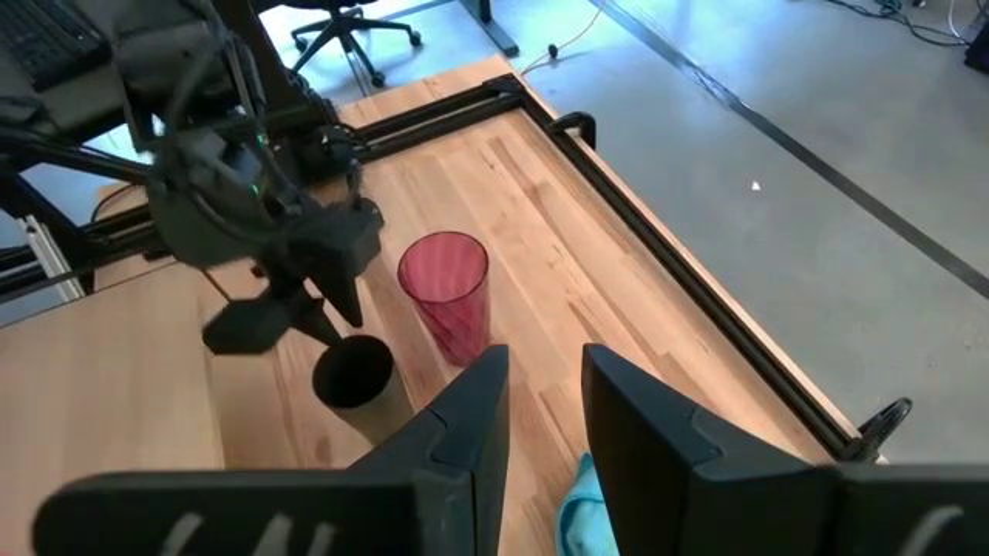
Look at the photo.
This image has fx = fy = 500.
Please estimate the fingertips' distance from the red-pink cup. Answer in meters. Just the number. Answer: 0.435
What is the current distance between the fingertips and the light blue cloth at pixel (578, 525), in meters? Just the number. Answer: 0.401
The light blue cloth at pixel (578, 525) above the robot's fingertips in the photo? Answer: no
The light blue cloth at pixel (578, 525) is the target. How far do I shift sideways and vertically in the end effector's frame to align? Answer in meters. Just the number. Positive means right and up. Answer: (0.056, -0.310)
